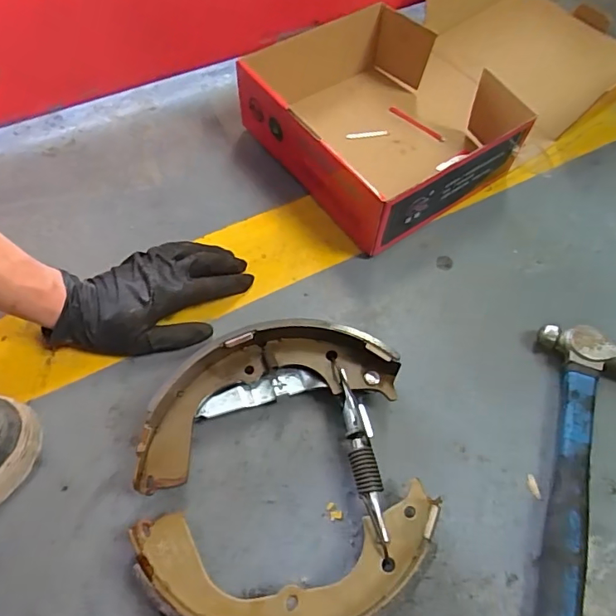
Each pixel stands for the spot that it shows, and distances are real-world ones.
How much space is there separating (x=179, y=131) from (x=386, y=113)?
0.277 metres

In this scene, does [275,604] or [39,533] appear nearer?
[275,604]

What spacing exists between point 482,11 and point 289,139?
450 millimetres

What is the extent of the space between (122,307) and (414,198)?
11.80 inches

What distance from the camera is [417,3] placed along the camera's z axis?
0.733 m

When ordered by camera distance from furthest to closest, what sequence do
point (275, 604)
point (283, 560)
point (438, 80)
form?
1. point (438, 80)
2. point (283, 560)
3. point (275, 604)

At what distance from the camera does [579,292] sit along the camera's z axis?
0.530 metres

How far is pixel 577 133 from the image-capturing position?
2.100 feet

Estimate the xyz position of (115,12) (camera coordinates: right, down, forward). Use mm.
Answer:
(-208, -319, 535)

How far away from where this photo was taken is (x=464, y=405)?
464 millimetres

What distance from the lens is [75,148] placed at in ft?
2.062

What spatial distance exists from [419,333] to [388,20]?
0.401m

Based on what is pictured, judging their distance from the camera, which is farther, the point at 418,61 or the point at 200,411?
the point at 418,61

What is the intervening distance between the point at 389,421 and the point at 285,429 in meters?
0.097

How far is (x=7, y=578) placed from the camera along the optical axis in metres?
0.392

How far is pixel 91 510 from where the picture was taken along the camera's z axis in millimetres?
417

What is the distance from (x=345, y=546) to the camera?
0.405 meters

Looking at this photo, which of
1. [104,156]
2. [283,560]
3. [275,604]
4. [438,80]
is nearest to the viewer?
[275,604]

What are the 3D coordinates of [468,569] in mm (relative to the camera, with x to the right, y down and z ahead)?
(131, 213, 398)

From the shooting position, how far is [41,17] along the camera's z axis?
51.4 cm

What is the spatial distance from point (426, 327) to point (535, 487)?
17.6 cm

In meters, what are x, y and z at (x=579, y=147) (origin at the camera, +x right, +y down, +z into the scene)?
(0.354, -0.209, 0.634)

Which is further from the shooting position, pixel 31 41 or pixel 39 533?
pixel 31 41
